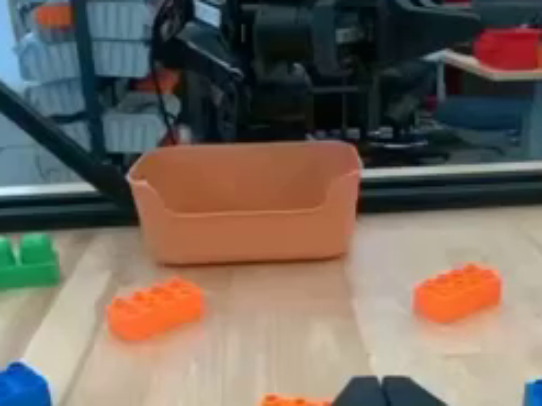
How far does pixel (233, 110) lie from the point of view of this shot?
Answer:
About 70.0 cm
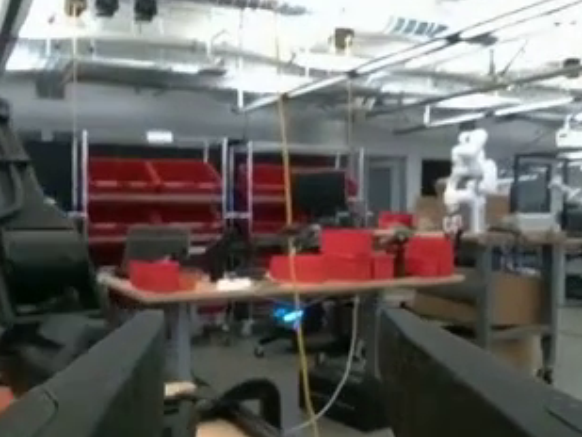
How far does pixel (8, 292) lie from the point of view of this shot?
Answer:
About 39.4 cm
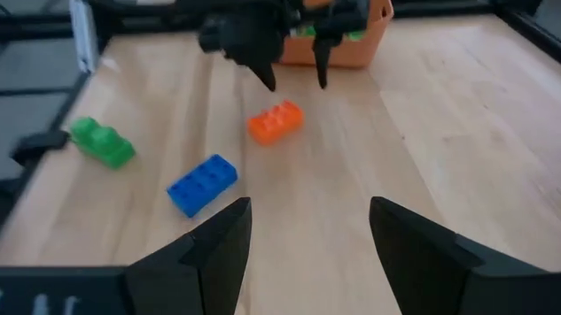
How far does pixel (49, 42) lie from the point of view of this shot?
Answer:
About 51.9 cm
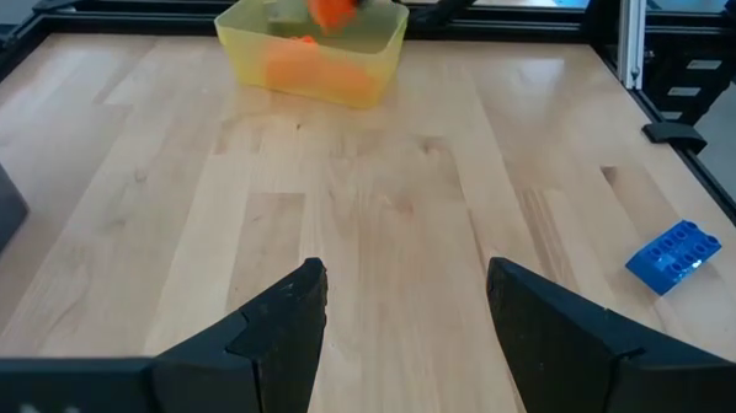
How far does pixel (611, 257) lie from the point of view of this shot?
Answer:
About 31.1 cm
